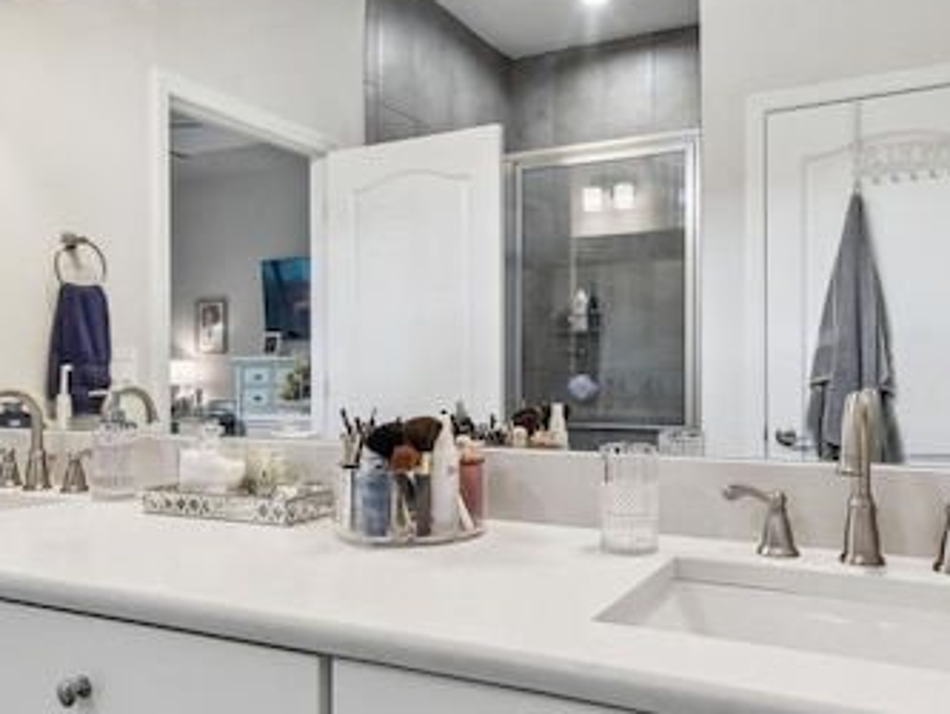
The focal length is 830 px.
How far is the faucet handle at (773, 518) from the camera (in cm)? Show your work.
Opposite edges: (745, 483), (792, 559)
Real size ≈ 11.3 cm
Size in the image = sqrt((792 - 745)^2 + (559 - 483)^2) = 89 px
Distance = focal length * real size / size in the image = 830 * 11.3 / 89 = 105.4 cm
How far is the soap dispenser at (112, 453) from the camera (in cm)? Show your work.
Opposite edges: (112, 395), (112, 500)
Real size ≈ 20.0 cm
Size in the image = 500 - 395 = 105 px
Distance = focal length * real size / size in the image = 830 * 20.0 / 105 = 158.1 cm
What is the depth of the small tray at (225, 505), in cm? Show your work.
Opposite edges: (142, 505), (332, 505)
Real size ≈ 30.5 cm
Size in the image = 332 - 142 = 190 px
Distance = focal length * real size / size in the image = 830 * 30.5 / 190 = 133.2 cm
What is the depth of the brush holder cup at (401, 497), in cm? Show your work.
Opposite edges: (338, 518), (483, 527)
Real size ≈ 20.0 cm
Size in the image = sqrt((483 - 338)^2 + (527 - 518)^2) = 145 px
Distance = focal length * real size / size in the image = 830 * 20.0 / 145 = 114.5 cm
